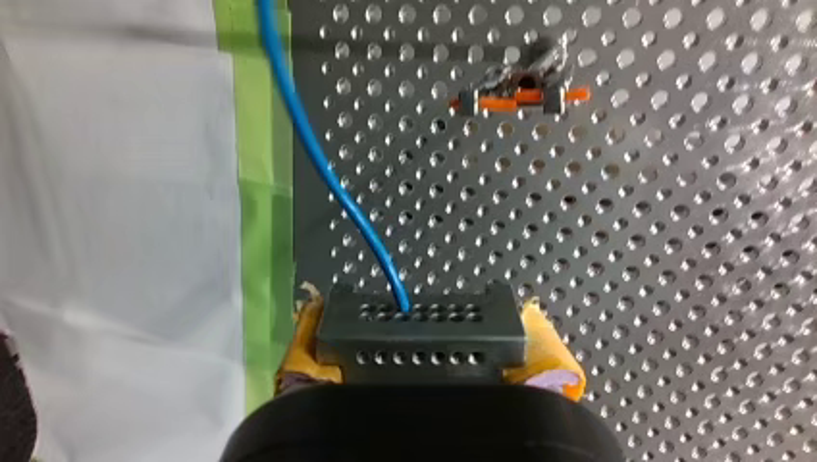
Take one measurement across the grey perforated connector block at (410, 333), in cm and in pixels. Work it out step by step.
True size ≈ 4.0 cm
Edges: (318, 333), (523, 333)
Size in pixels = 523 - 318 = 205 px
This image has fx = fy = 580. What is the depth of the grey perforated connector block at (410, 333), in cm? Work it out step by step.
Depth = focal length × true size / size in pixels = 580 × 4.0 / 205 = 11.3 cm
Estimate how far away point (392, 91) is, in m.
0.347
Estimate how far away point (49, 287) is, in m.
0.522
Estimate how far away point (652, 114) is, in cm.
31.3
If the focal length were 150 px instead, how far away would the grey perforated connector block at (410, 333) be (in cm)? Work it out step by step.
Depth = focal length × true size / size in pixels = 150 × 4.0 / 205 = 2.9 cm
